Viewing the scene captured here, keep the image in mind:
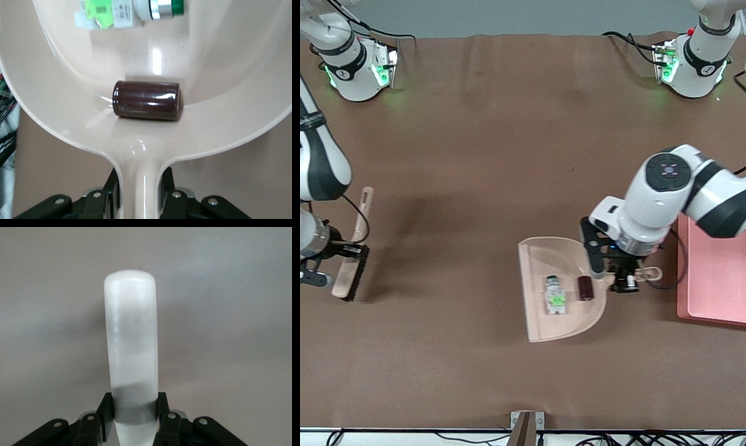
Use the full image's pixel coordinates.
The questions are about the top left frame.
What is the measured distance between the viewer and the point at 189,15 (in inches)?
6.40

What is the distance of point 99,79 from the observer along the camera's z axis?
0.190 metres

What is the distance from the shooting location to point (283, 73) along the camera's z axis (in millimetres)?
138

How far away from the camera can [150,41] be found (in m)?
0.175

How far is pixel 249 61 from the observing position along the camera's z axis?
162 mm

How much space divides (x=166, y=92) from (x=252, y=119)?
6.7 centimetres

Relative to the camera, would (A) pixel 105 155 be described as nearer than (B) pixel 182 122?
Yes

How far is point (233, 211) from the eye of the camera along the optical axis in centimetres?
10.0

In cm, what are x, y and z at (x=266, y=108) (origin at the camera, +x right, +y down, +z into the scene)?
(8.1, -0.1, 13.5)

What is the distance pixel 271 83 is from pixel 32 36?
18.6 centimetres

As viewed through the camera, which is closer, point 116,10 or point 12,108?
point 116,10

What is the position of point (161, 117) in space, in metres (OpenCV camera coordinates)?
(0.013, 0.007, 0.175)

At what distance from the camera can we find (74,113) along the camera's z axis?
167 millimetres

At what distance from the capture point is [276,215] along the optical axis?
0.281 metres

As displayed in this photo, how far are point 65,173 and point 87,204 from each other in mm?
308

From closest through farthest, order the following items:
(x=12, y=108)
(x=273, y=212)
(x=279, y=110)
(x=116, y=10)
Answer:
(x=279, y=110)
(x=116, y=10)
(x=273, y=212)
(x=12, y=108)

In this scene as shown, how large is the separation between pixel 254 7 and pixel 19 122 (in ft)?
1.429

